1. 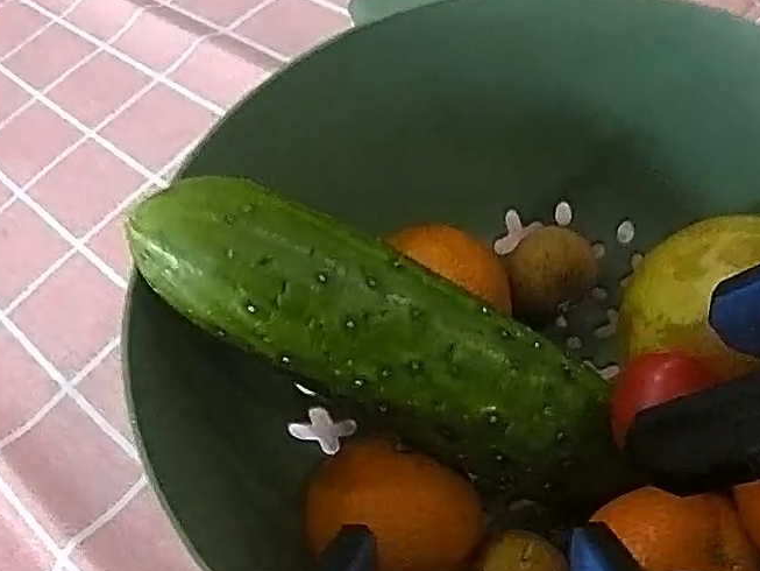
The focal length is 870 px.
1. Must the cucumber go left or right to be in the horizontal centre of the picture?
right
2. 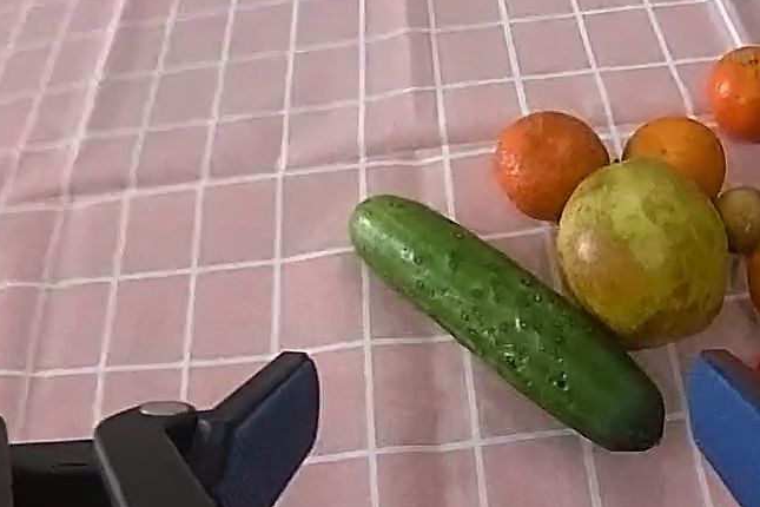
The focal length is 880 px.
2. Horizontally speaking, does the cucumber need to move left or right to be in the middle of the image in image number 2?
left
